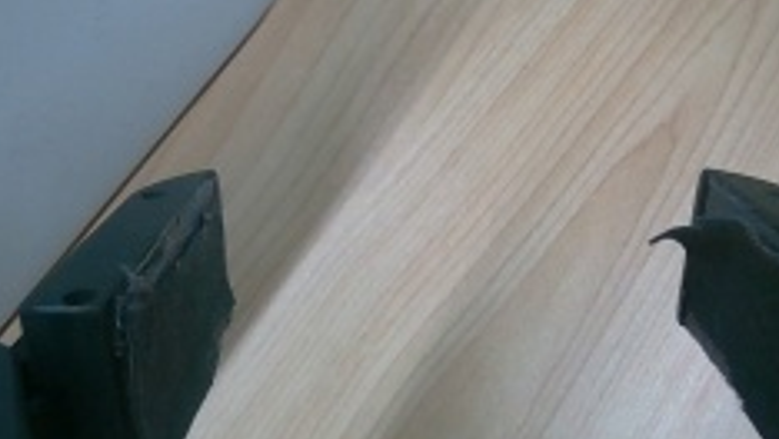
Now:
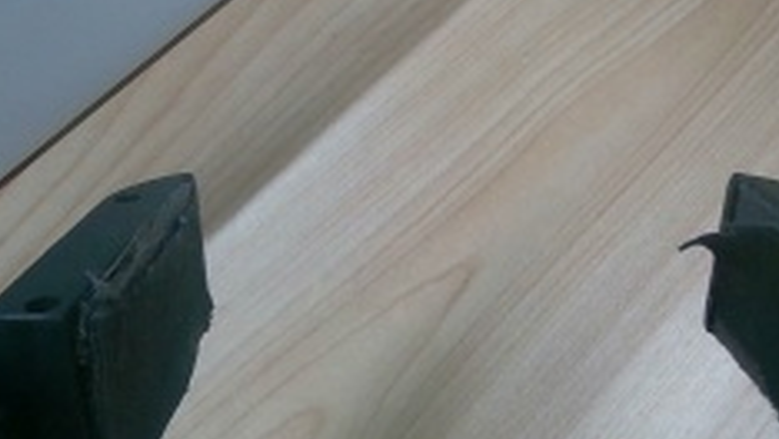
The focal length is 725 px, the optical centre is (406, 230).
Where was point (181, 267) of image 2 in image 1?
on the gripper
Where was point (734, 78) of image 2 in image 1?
[615, 316]
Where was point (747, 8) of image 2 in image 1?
[620, 218]
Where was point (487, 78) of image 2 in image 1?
[322, 378]
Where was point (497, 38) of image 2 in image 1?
[329, 321]
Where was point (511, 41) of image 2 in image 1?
[345, 322]
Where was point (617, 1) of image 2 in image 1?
[467, 241]
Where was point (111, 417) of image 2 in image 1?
on the gripper
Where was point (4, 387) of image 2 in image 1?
on the gripper
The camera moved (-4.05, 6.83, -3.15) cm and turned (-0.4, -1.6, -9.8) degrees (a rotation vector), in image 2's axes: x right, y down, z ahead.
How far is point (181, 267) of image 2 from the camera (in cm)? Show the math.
Match in image 1: it moves with the camera, so can't triangulate
Depth by eye ≈ 9.4 cm
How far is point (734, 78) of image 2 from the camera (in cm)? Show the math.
Match in image 1: (615, 316)
Lens distortion: small
Corrected for the turn = (615, 316) rotated by (0.4, 1.6, 9.8) degrees = (619, 348)
Shift in y = 348 - 78 = 270 px
Pixels from centre = 348 - 230 = 118 px
Depth = (focal length × move down - pixels from centre × move ahead) / shift = (725 × 6.83 - 118 × (-3.15)) / 270 = (4951.75 - (-371.7)) / 270 = 5323.45 / 270 = 19.7 cm
